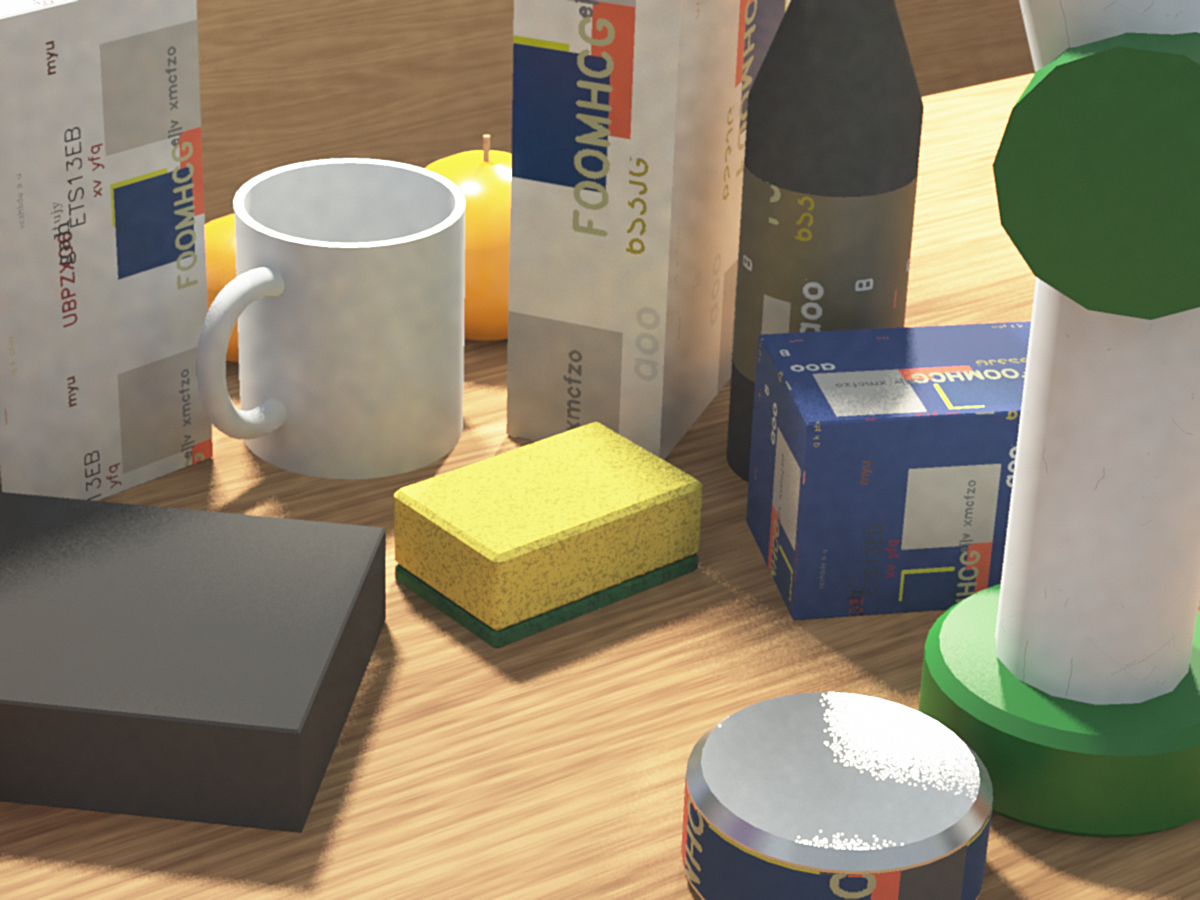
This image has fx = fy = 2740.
Operator: How far is pixel x=137, y=68 from me, looking through this camera, in inches? Digits only.
Robot: 35.3
Operator: Tell me the distance from the viewpoint to the mug @ x=342, y=320. I need it in inches. Digits only.
Robot: 37.2
Operator: I'm trying to tell which is farther from the camera, the sponge @ x=546, y=533 or the can @ x=834, y=804.
Robot: sponge
Operator: I'm wondering how far the can @ x=834, y=804 is from the sponge @ x=546, y=533. I need it in inches. Digits only.
Robot: 6.6
